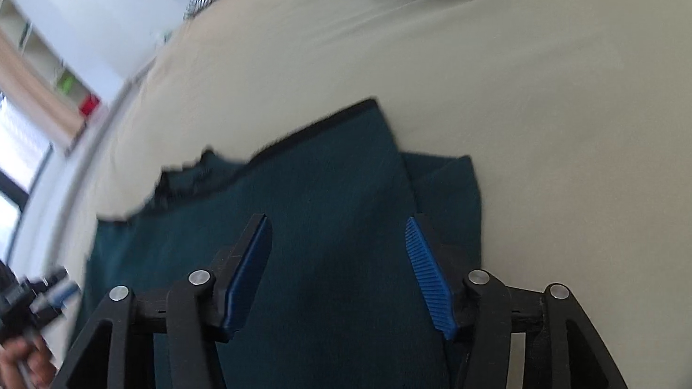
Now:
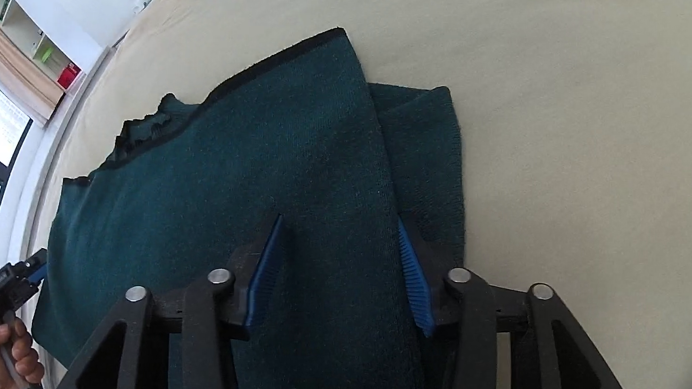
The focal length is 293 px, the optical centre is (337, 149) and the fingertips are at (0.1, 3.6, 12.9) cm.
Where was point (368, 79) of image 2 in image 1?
[399, 148]
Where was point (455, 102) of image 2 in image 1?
[476, 169]
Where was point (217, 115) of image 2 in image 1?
[260, 177]
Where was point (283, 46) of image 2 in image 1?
[320, 114]
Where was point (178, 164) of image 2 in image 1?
[224, 218]
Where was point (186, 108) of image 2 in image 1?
[227, 165]
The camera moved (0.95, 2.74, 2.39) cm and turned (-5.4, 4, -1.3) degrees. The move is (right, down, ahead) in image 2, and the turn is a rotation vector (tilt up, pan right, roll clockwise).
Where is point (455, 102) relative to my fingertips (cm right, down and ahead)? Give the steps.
Match in image 1: (476, 169)
Lens distortion: too large to triangulate
Depth by eye ≈ 14.5 cm
Right of the camera ≈ 6.3 cm
Down from the camera ≈ -2.5 cm
Offset = (right, down, depth) − fingertips = (6.3, -2.5, 14.5) − (0.1, 3.6, 12.9) = (6.2, -6.1, 1.6) cm
Between the fingers? no
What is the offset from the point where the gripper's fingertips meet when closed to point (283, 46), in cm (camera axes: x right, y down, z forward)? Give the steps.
Match in image 1: (320, 114)
Lens distortion: too large to triangulate
Depth by eye ≈ 23.5 cm
Right of the camera ≈ -4.6 cm
Down from the camera ≈ -8.8 cm
Offset = (right, down, depth) − fingertips = (-4.6, -8.8, 23.5) − (0.1, 3.6, 12.9) = (-4.7, -12.4, 10.6) cm
Between the fingers? no
